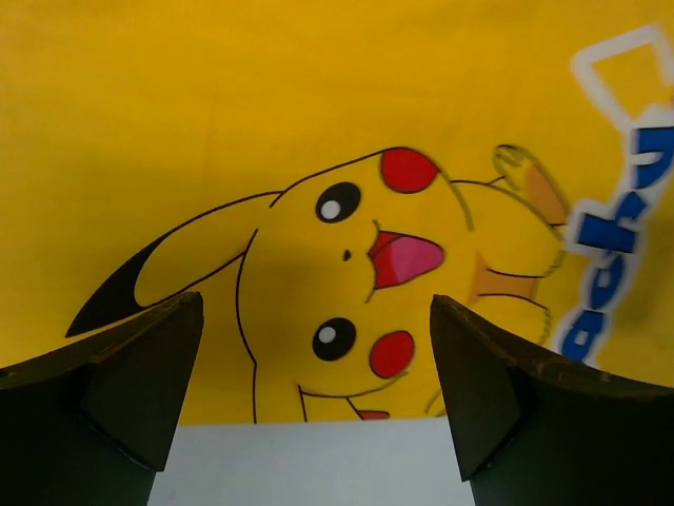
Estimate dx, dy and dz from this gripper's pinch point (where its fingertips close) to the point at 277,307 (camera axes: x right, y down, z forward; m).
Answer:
(-0.027, 0.015, 0.109)

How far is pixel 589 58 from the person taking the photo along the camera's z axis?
0.284 metres

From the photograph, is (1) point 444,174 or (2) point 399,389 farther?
(2) point 399,389

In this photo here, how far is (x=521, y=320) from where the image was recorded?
319 mm

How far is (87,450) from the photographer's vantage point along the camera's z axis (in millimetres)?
81

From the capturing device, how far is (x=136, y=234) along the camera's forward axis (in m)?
0.224

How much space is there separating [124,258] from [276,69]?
0.133m

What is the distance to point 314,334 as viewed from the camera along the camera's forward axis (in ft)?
0.886

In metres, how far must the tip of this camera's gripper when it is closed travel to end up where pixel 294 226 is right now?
0.107

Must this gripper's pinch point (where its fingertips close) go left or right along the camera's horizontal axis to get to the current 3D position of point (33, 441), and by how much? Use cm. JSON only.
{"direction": "left", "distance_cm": 4.3}

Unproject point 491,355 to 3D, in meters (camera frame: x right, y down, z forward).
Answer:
(0.036, 0.022, 0.091)

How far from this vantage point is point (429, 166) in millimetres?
267

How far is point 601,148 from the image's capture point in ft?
0.999

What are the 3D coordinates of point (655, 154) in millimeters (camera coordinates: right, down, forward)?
(256, -80, 321)

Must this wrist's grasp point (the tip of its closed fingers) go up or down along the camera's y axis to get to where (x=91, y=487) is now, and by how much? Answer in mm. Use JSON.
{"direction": "down", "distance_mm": 31}

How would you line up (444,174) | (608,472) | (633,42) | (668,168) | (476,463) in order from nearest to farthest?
(608,472) < (476,463) < (444,174) < (633,42) < (668,168)

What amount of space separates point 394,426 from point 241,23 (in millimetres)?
281

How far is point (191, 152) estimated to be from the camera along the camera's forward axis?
22.3 cm

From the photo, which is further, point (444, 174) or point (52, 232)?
point (444, 174)

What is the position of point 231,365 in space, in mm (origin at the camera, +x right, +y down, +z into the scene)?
(-61, 67, 258)

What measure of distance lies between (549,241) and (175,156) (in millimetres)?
267

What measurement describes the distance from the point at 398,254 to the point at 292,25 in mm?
150

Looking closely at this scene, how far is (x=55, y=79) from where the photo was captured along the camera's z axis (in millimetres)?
198

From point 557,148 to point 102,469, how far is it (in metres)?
0.320

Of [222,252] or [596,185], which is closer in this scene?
[222,252]

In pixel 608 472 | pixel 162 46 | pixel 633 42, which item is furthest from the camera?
pixel 633 42
